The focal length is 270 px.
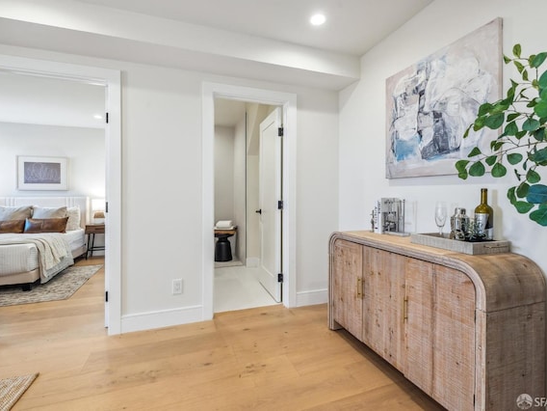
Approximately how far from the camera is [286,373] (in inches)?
68.3

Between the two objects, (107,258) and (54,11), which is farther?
(107,258)

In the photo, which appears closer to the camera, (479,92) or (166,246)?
(479,92)

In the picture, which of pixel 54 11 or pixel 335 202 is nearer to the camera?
pixel 54 11

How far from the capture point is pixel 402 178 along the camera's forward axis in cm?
214

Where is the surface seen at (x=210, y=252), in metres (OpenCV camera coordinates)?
(-0.59, 0.43, 2.52)

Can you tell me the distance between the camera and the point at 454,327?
1281mm

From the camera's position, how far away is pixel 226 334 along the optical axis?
224 cm

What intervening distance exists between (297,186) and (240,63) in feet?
4.06

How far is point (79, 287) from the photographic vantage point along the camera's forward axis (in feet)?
11.1

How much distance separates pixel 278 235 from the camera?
9.58ft

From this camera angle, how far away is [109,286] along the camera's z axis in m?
2.25

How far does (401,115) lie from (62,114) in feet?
16.7

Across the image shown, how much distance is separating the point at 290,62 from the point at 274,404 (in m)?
2.48

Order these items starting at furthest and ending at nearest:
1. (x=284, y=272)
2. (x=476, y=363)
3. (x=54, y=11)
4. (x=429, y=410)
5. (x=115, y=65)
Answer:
(x=284, y=272), (x=115, y=65), (x=54, y=11), (x=429, y=410), (x=476, y=363)

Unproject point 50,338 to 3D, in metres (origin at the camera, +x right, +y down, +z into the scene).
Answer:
(-1.78, 1.06, 2.16)

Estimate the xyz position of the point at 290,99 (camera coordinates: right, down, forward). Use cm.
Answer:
(17, -106, 273)

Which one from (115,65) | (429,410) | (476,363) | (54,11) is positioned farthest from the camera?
(115,65)

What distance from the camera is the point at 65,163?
5055 millimetres

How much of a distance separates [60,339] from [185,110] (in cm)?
212

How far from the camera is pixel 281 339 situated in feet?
7.09

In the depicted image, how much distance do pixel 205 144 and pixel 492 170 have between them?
2073 mm

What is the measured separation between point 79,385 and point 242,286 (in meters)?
1.97
